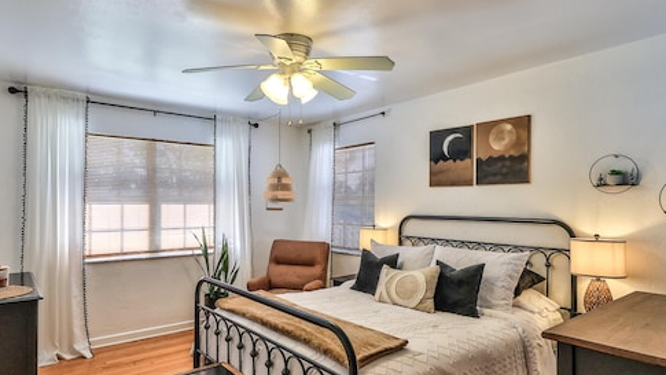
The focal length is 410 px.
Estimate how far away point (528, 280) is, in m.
3.062
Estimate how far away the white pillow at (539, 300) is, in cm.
294.7
